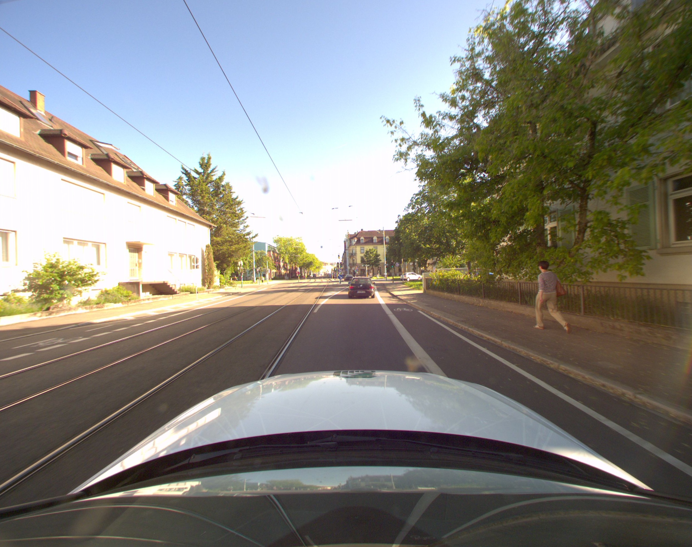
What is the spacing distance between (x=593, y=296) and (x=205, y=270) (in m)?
30.6

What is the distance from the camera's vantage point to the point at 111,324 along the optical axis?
1004 cm

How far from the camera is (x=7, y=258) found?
11811mm

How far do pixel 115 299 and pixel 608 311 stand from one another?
2114cm

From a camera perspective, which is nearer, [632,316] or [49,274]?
[632,316]

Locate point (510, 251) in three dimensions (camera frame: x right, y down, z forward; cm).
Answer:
(579, -74, 937)

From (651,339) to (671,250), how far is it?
9.84 ft

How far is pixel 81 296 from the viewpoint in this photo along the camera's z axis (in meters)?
14.7

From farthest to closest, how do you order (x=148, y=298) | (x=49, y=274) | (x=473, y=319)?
(x=148, y=298)
(x=49, y=274)
(x=473, y=319)

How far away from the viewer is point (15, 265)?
38.6 feet

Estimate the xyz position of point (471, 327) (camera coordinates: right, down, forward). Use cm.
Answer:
(327, 149, 701)

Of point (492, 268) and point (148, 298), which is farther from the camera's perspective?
point (148, 298)

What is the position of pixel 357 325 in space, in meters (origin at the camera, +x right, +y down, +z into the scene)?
(0.21, 1.57, 7.72)

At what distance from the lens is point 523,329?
6.44 m

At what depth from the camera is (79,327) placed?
9871 mm

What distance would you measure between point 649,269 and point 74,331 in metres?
17.5

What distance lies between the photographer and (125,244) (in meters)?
17.9

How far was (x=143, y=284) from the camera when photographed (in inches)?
768

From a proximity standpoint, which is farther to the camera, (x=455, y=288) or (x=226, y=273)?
(x=226, y=273)

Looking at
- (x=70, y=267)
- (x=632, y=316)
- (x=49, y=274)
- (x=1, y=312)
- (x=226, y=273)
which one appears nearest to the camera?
(x=632, y=316)

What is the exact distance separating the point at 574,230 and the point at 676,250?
233cm

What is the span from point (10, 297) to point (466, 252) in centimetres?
2060

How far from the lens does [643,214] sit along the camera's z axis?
22.6 ft
